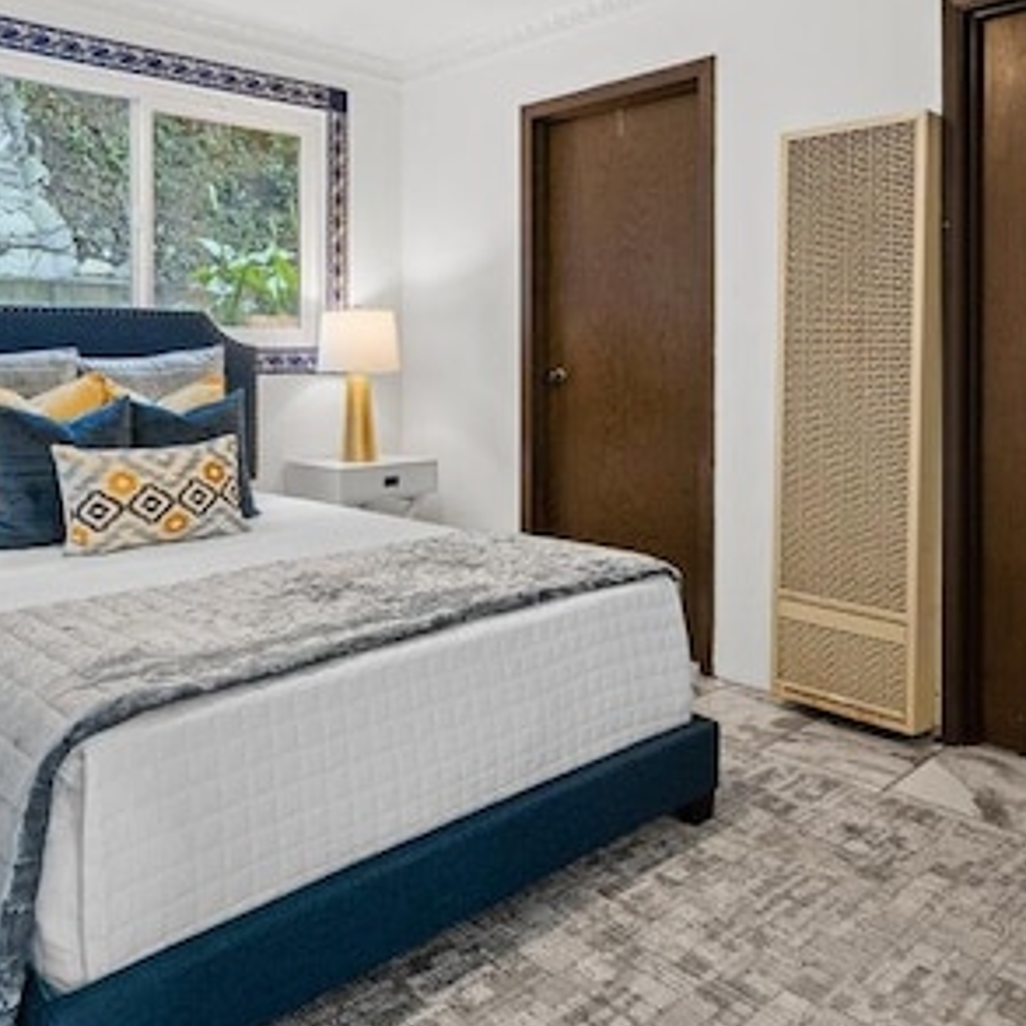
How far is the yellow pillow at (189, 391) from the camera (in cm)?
334.1
